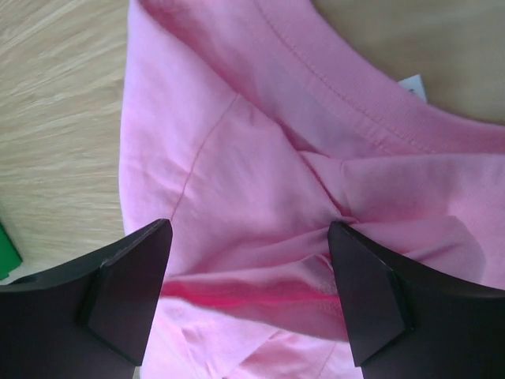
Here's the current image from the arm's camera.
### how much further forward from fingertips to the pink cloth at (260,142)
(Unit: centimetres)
Something like 2.7 cm.

